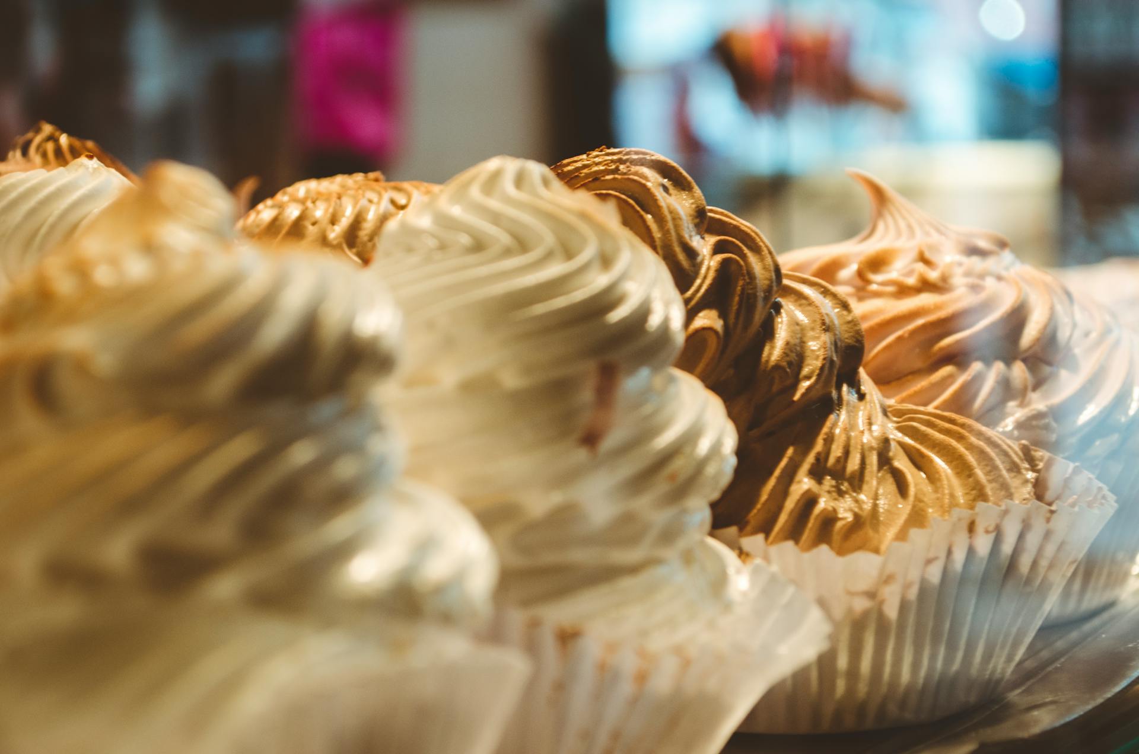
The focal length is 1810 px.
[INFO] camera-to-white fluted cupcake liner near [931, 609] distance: 31.1 centimetres
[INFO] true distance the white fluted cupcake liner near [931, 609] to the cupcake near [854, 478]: 2.6 centimetres
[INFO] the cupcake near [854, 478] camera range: 31.5 centimetres
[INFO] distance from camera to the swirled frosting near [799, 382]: 31.4 centimetres
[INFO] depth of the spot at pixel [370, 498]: 21.6 centimetres
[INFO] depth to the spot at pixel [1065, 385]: 37.6 centimetres
